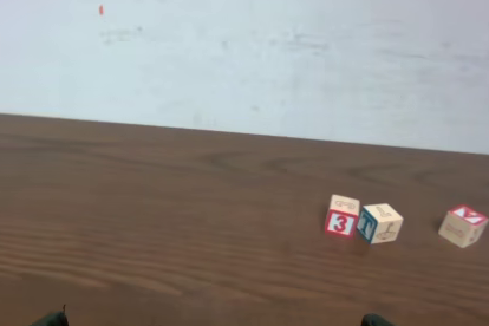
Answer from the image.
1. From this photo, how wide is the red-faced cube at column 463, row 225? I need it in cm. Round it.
4 cm.
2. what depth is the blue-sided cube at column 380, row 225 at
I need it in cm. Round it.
38 cm.
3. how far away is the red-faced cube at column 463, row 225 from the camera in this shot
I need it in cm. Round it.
39 cm.
